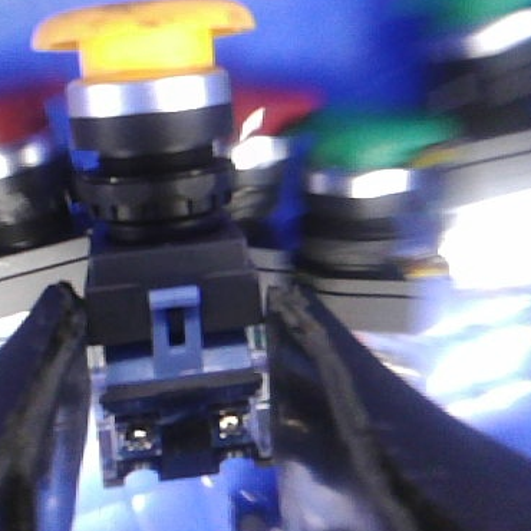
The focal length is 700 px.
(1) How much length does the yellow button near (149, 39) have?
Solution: 3.7 cm
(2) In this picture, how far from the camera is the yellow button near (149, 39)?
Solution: 11.4 cm
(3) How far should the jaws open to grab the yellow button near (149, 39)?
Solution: 1.3 cm
